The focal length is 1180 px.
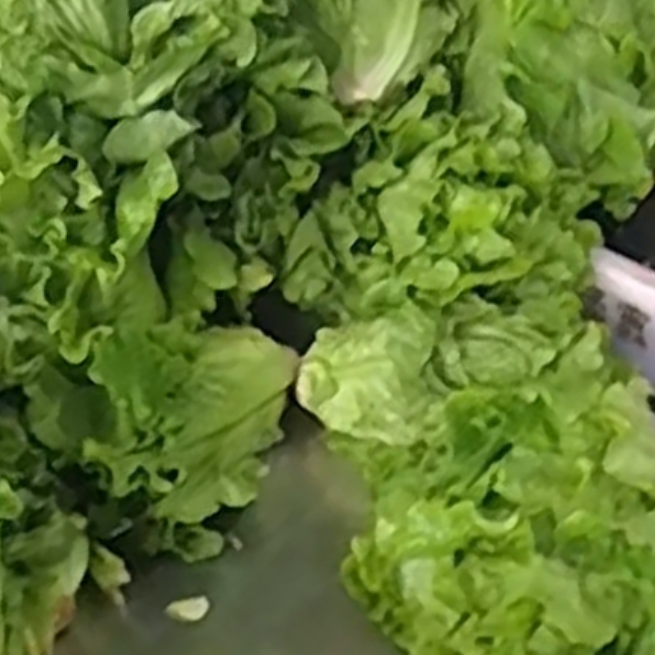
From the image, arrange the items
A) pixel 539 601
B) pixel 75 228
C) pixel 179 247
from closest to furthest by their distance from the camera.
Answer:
pixel 539 601 < pixel 75 228 < pixel 179 247

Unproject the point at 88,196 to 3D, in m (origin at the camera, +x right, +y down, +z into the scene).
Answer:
(-0.145, -0.080, 0.707)

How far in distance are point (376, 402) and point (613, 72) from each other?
1.162 ft

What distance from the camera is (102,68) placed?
2.426ft

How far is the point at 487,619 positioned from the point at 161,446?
0.238 metres

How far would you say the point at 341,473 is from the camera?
87.2 cm

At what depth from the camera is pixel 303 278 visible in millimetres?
876

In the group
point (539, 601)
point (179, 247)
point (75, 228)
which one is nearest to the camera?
point (539, 601)

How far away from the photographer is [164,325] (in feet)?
2.735

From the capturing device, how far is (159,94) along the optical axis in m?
0.738

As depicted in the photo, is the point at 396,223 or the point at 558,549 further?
the point at 396,223

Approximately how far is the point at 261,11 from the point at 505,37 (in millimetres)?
274

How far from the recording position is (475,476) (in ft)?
2.285

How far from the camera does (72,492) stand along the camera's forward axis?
74.5cm

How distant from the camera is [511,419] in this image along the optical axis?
2.213 ft

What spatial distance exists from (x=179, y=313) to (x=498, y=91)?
28.9 centimetres

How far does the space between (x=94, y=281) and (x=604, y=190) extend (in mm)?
441

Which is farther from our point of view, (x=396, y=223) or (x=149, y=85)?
(x=396, y=223)

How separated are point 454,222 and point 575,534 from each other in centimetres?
26.6

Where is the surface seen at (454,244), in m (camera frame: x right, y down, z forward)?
(0.088, -0.058, 0.817)

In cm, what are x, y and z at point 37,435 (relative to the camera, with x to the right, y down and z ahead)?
(-18.1, 6.7, 73.3)

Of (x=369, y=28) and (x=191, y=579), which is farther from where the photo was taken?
(x=369, y=28)

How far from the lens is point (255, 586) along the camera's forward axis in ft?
2.567
